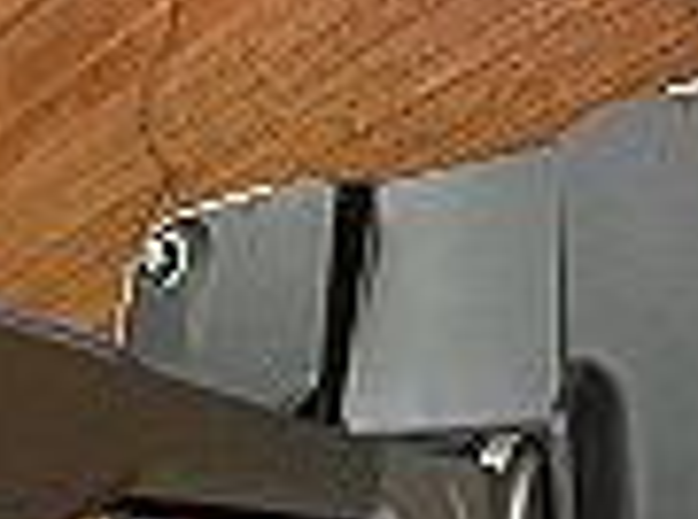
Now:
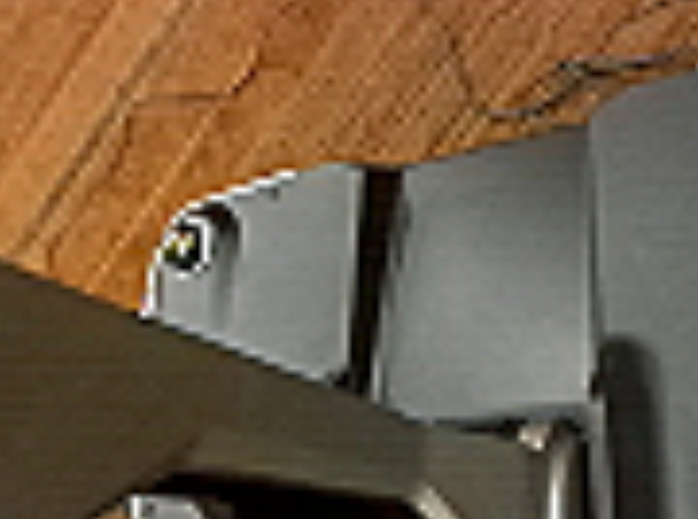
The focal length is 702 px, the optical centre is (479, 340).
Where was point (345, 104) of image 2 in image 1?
[325, 117]
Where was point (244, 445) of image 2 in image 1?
[191, 466]
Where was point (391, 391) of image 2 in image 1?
[360, 406]
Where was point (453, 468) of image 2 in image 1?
[412, 491]
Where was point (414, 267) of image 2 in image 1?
[388, 282]
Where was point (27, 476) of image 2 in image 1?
out of view
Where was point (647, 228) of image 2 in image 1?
[614, 247]
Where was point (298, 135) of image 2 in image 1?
[278, 146]
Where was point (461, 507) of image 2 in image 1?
out of view
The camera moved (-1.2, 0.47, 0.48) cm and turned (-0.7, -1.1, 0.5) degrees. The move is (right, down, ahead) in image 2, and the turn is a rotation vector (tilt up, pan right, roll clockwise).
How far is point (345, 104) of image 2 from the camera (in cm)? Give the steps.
Match in image 1: (325, 117)
Lens distortion: small
Corrected for the turn = (325, 117) rotated by (0.7, 1.1, -0.5) degrees = (337, 110)
Shift in x = 337 - 345 = -8 px, too small to triangulate
Depth by eye: about 90.3 cm
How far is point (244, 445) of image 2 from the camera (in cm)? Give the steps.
Match in image 1: (191, 466)
Lens distortion: small
Corrected for the turn = (191, 466) rotated by (0.7, 1.1, -0.5) degrees = (208, 459)
Shift in x = 208 - 244 = -36 px
Pixels from centre = 208 - 479 = -271 px
Depth = (focal length * move right - pixels from centre * move ahead) / shift = (702 * (-1.2) - (-271) * 0.48) / (-36) = (-842.4 - (-130.08)) / (-36) = -712.32 / (-36) = 19.8 cm
